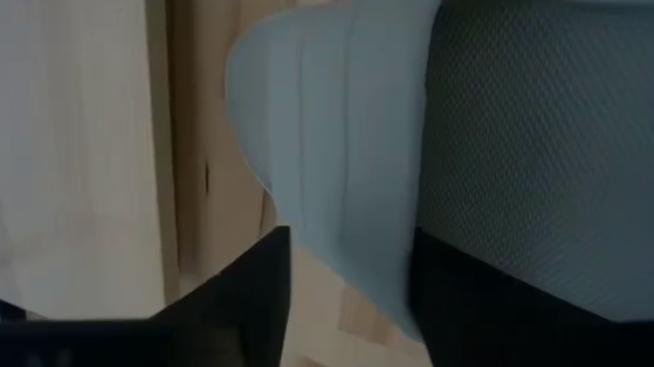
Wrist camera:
Any idea how far the spot at (x=346, y=221) is from the spot at (x=188, y=7), in cm? Number only. 15
Determine whether the spot at (x=23, y=57) is positioned farther from the camera than the spot at (x=624, y=112). Yes.
The spot at (x=624, y=112) from the spot at (x=96, y=92), distance, in cm? Number only. 21
Tell me if the spot at (x=637, y=112) is farther away than the spot at (x=188, y=7). No.
Can you tell how far the spot at (x=346, y=221) is from the camera, in cm? Number only. 11
